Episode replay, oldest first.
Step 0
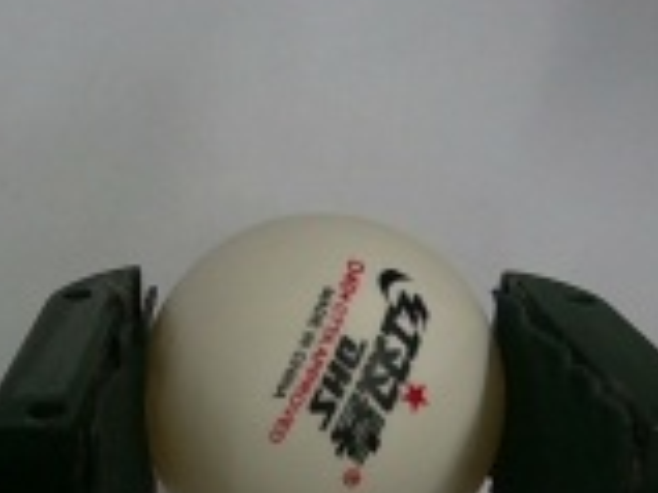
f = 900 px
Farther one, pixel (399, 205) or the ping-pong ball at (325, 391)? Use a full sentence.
Between the ping-pong ball at (325, 391) and pixel (399, 205), the one that lies farther from the camera is pixel (399, 205).
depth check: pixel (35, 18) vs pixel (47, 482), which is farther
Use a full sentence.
When pixel (35, 18) and pixel (47, 482) are compared by camera distance, the farther is pixel (35, 18).
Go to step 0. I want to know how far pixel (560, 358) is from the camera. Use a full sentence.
The camera's distance to pixel (560, 358) comes out to 8.0 cm.
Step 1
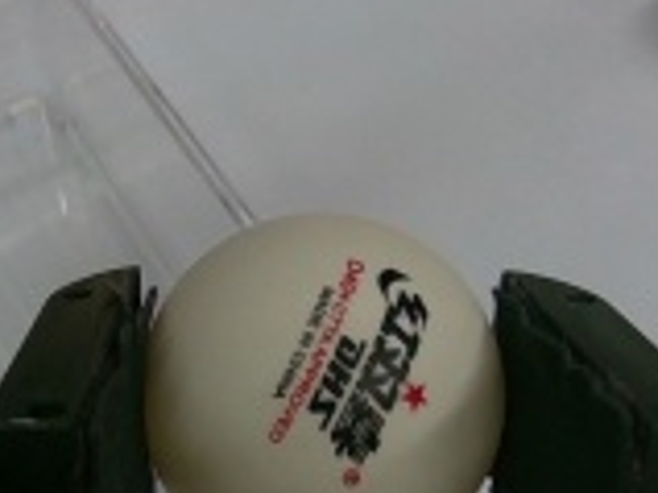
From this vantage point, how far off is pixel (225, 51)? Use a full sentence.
The estimated depth of pixel (225, 51) from the camera is 28.4 cm.
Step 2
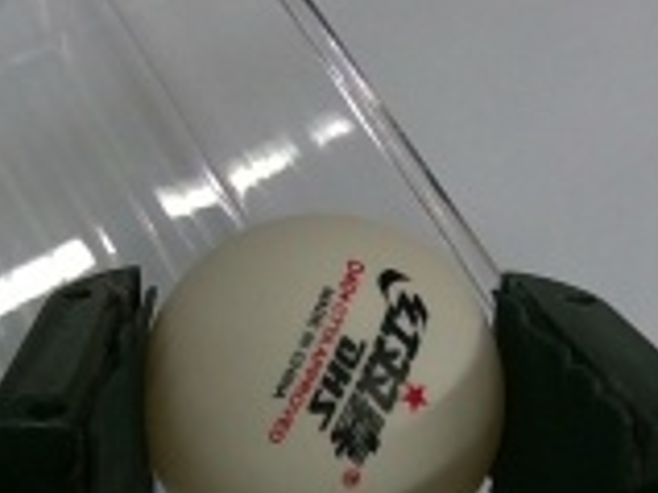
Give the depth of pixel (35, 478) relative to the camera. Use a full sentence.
Pixel (35, 478) sits 7.0 cm from the camera.
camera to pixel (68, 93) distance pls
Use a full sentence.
The camera is separated from pixel (68, 93) by 20.0 cm.
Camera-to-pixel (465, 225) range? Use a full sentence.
The z-distance from the camera to pixel (465, 225) is 20.4 cm.
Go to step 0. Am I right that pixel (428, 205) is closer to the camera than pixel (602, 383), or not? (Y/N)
N
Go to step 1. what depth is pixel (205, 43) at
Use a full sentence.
The camera sees pixel (205, 43) at a depth of 28.5 cm.
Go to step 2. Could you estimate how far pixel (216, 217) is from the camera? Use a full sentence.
The range from the camera to pixel (216, 217) is 19.6 cm.
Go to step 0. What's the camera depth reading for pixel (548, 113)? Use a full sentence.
Pixel (548, 113) is at a depth of 17.5 cm.
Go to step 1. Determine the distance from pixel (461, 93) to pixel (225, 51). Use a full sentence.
The distance of pixel (461, 93) from pixel (225, 51) is about 7.4 cm.
